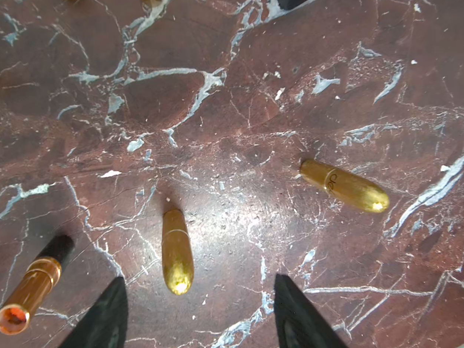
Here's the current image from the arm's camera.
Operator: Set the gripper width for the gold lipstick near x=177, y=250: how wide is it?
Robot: 1.8cm.
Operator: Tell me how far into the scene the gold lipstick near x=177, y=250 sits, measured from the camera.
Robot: 14.8cm.
